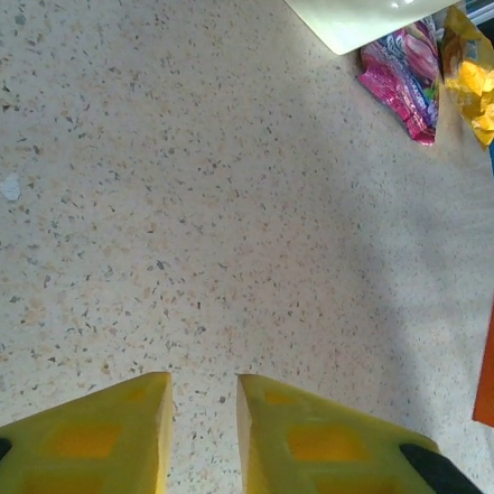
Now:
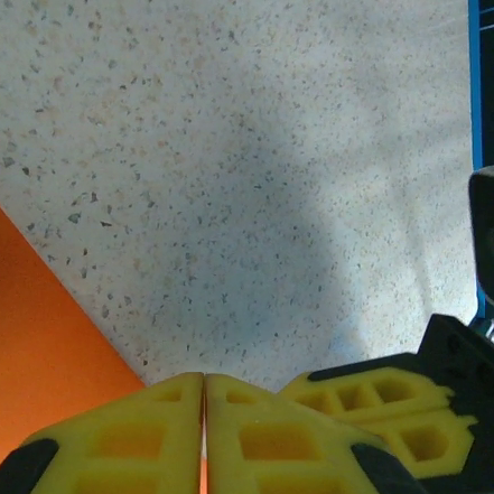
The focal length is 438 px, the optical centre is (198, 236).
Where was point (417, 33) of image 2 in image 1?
[464, 231]
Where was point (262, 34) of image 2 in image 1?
[373, 226]
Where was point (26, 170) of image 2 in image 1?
[275, 284]
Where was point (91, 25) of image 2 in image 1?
[302, 217]
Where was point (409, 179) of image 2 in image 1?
[467, 336]
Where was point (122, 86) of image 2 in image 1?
[312, 248]
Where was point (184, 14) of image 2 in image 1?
[338, 214]
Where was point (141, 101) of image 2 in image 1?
[319, 257]
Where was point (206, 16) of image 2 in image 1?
[347, 215]
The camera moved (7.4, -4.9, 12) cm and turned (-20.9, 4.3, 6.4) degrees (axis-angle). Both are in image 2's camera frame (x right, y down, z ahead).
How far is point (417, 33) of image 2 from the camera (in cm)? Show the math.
In image 1: (464, 231)
Lens distortion: small
Corrected for the turn = (464, 231) rotated by (20.9, -4.3, -6.4) degrees = (430, 37)
Shift in x = 430 - 417 = 13 px
Pixels from centre = 430 - 198 = 232 px
Depth = (focal length · move right - pixels from centre · move ahead) / shift = (438 · 7.4 - 232 · 12) / 13 = (3241.2 - 2784) / 13 = 457.2 / 13 = 35.2 cm
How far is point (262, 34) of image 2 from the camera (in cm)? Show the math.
In image 1: (373, 226)
Lens distortion: small
Corrected for the turn = (373, 226) rotated by (20.9, -4.3, -6.4) degrees = (337, 40)
Shift in x = 337 - 262 = 75 px
Pixels from centre = 337 - 198 = 139 px
Depth = (focal length · move right - pixels from centre · move ahead) / shift = (438 · 7.4 - 139 · 12) / 75 = (3241.2 - 1668) / 75 = 1573.2 / 75 = 21.0 cm
